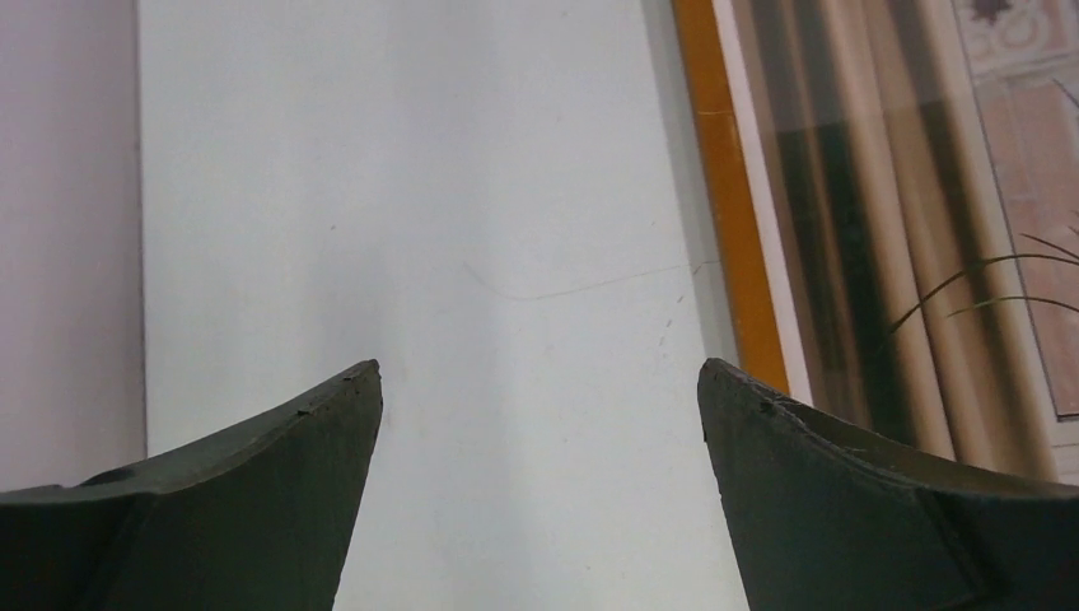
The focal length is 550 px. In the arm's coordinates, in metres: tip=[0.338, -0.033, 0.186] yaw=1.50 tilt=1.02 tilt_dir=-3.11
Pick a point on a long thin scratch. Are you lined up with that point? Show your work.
Long thin scratch: at (571, 292)
Going straight down, the gripper lands at: (591, 379)
Gap right in the image ≈ -0.011 m
Gap up in the image ≈ 0.051 m
Image right, in the arm's axes = (cos(yaw), sin(yaw)) = (cos(1.50), sin(1.50)) = (0.071, 0.997)
Image up, in the arm's axes = (-sin(yaw), cos(yaw)) = (-0.997, 0.071)
Move = gap right × image right + gap up × image up = -0.011 × (0.071, 0.997) + 0.051 × (-0.997, 0.071) = (-0.052, -0.007) m
New position = tip + move = (0.338, -0.033) + (-0.052, -0.007) = (0.286, -0.040) m
Length of the move = √((-0.052)² + (-0.007)²) = 0.052 m
Lined up (within 0.02 m)? 0.052 ≥ 0.02, so no
